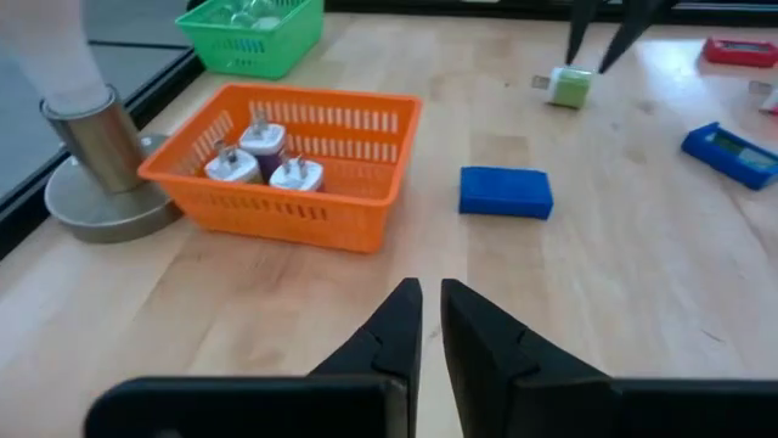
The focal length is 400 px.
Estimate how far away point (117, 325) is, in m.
0.218
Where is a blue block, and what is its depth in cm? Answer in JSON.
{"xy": [501, 190], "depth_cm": 26.7}
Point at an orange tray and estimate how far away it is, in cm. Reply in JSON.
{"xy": [349, 128], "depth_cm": 29.4}
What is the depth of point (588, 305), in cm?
22.2
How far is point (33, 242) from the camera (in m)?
0.262
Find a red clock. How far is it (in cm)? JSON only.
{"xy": [755, 54], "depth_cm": 41.0}
